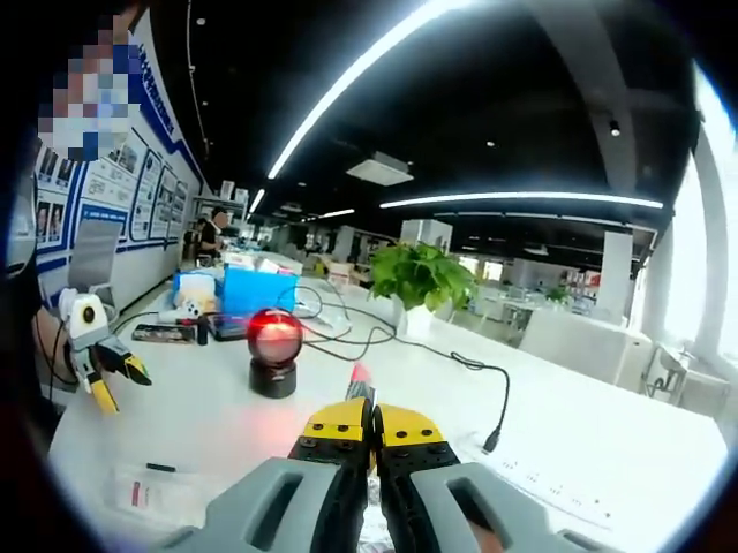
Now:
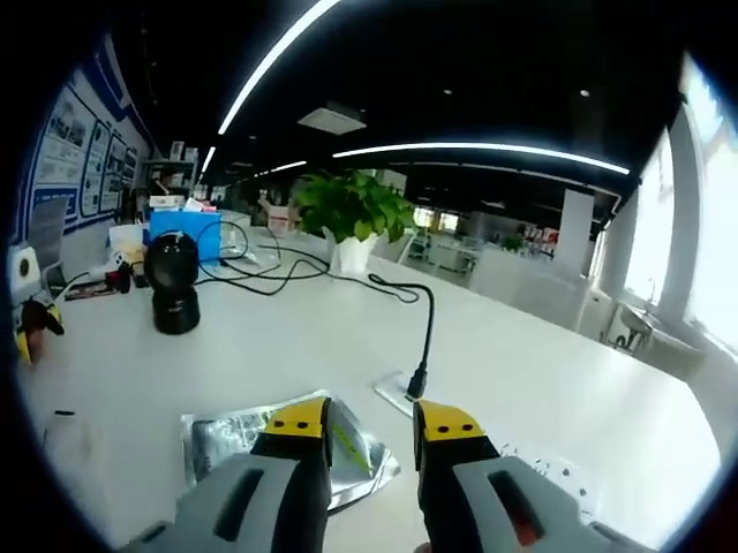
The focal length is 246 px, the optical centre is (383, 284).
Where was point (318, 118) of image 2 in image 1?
[367, 169]
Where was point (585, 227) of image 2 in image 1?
[625, 268]
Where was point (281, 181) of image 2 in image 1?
[328, 227]
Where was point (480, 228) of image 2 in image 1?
[523, 276]
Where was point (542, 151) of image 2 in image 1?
[580, 195]
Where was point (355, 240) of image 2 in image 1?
[423, 308]
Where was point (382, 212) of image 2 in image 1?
[448, 283]
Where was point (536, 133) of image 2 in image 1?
[574, 177]
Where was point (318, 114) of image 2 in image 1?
[367, 166]
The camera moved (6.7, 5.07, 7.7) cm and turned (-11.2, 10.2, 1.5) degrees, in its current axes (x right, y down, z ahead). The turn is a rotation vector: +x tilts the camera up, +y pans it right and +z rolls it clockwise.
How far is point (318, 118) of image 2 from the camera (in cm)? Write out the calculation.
Match in image 1: (367, 169)
Lens distortion: too large to triangulate
Estimated depth ~ 327.7 cm
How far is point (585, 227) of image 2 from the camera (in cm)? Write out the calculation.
Match in image 1: (625, 268)
Lens distortion: too large to triangulate
Estimated depth ~ 352.7 cm
